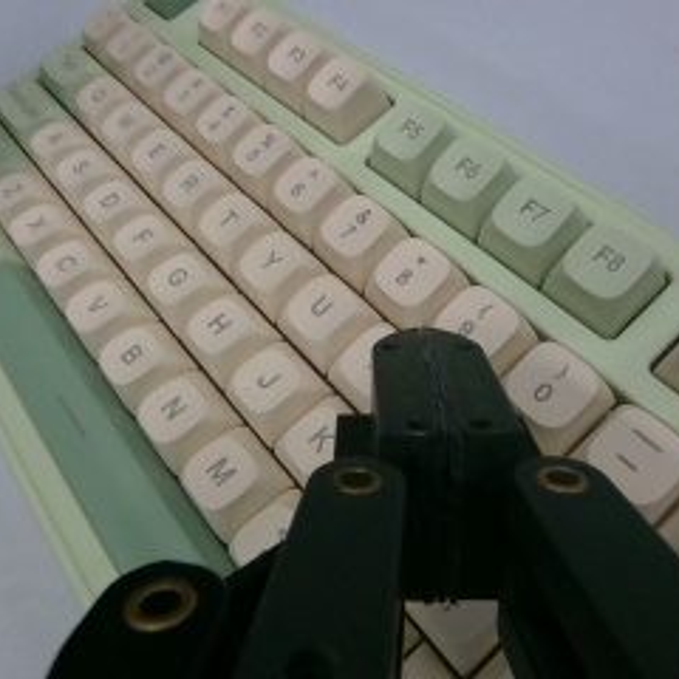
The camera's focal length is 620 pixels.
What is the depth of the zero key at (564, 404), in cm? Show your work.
Physical span ~ 1.7 cm
Edges: (521, 361), (589, 429)
Apparent span = sqrt((589 - 521)**2 + (429 - 361)**2) = 96 px
Depth = focal length * physical span / apparent span = 620 * 1.7 / 96 = 11.0 cm
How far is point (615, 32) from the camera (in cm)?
21.1
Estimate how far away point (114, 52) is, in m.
0.196
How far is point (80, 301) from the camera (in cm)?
15.1
